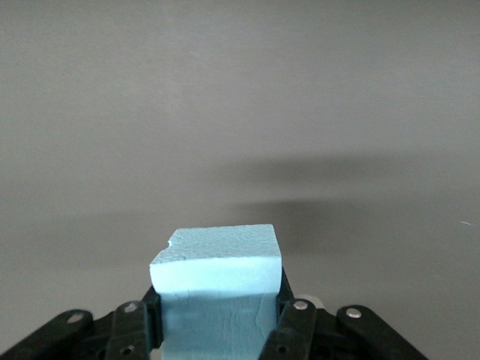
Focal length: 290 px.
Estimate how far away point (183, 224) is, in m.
0.358
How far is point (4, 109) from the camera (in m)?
0.327
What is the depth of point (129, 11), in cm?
30.2
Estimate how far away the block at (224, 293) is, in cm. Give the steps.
Real size: about 5.1 cm
Opposite edges: (161, 296), (278, 291)
Size in the image = sqrt((278 - 161)^2 + (296 - 291)^2) = 117 px
Depth = focal length * real size / size in the image = 290 * 5.1 / 117 = 12.6 cm
